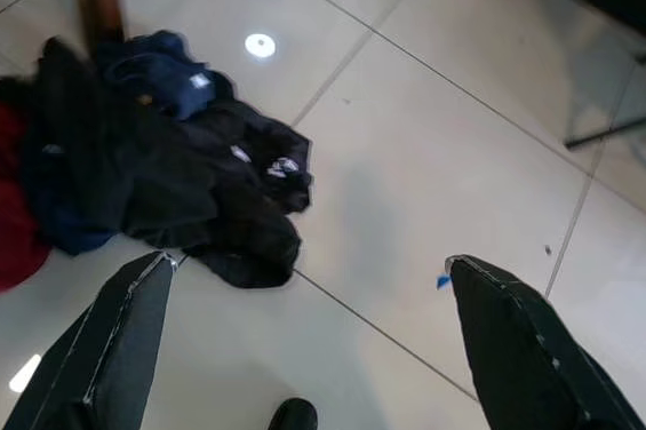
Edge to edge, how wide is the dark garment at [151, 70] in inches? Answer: 7.8 inches
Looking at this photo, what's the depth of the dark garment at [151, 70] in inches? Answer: 29.8 inches
